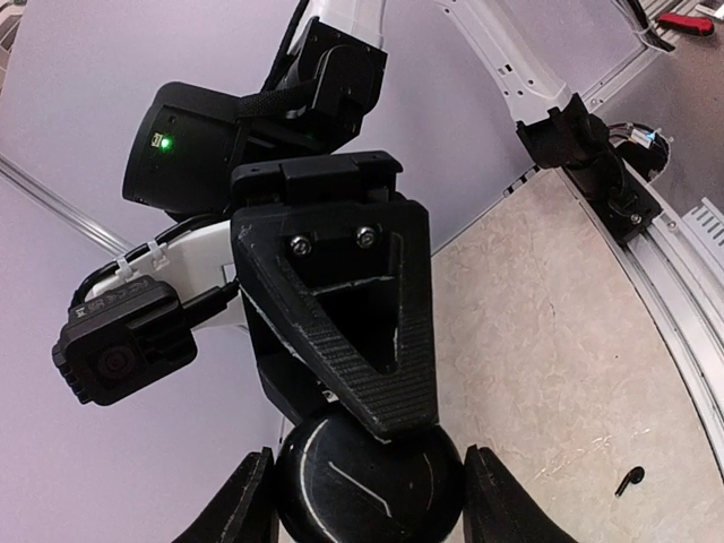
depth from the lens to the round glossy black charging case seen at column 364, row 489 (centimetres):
8
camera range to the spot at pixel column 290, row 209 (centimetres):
13
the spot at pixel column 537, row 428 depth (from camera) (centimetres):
37
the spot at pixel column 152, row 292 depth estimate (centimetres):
13
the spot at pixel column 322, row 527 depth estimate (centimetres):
8
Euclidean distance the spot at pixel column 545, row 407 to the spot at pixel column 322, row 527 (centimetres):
37
